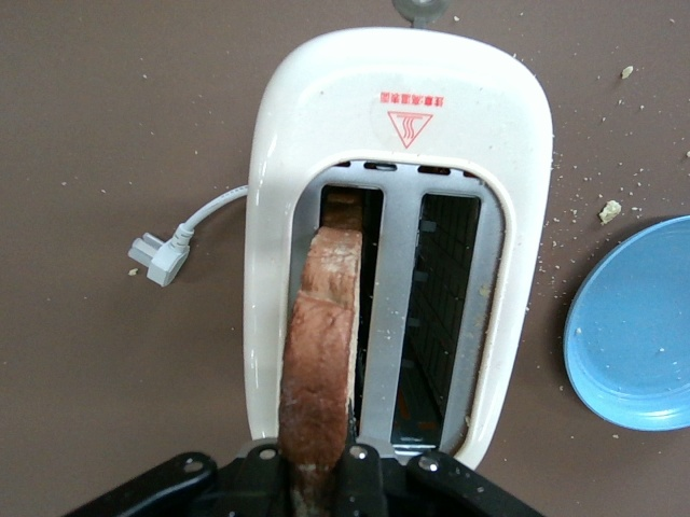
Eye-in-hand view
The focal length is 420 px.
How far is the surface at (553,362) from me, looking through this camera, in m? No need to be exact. 0.38 m
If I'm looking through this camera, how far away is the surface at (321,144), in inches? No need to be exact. 6 in
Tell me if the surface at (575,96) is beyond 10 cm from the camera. Yes
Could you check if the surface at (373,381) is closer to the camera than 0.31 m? Yes
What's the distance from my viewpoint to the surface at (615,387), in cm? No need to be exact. 38 cm
